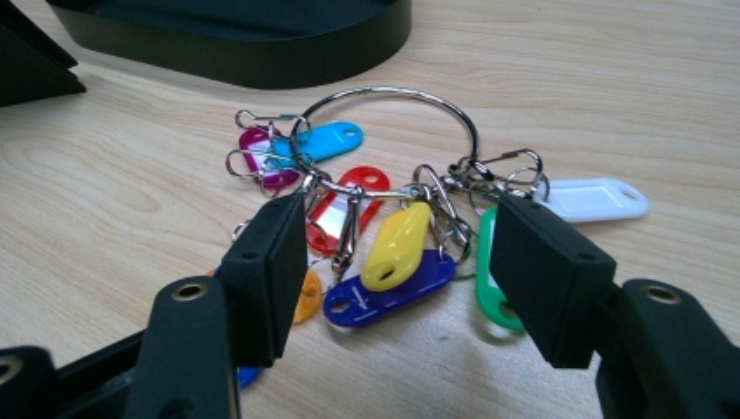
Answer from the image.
Question: For the spot at [77, 374] and the key tags at [393, 236], which is farther from the camera?
Answer: key tags at [393, 236]

Question: How far from the camera would you say the spot at [365, 41] is? In cm, please. Roughly is fine. Digits only.
Answer: 22

Question: In this picture, how far from the camera is the spot at [604, 180]? In cm, please. Roughly is fine. Digits only.
Answer: 15

